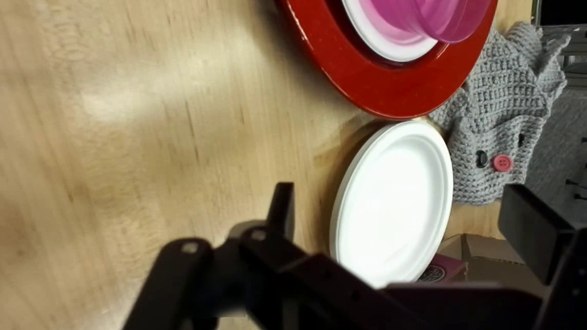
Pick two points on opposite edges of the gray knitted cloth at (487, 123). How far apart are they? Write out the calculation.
Actual size: about 19.2 cm
Edges: (454, 201), (530, 23)
Size in pixels = sqrt((530 - 454)^2 + (201 - 23)^2) = 194 px
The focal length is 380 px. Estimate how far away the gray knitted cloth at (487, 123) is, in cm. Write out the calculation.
Distance = focal length * actual size / size in pixels = 380 * 19.2 / 194 = 37.6 cm
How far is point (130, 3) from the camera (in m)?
0.17
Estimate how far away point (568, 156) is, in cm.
293.1
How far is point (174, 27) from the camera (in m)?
0.18
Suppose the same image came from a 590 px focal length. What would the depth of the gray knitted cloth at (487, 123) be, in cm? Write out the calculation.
Distance = focal length * actual size / size in pixels = 590 * 19.2 / 194 = 58.4 cm
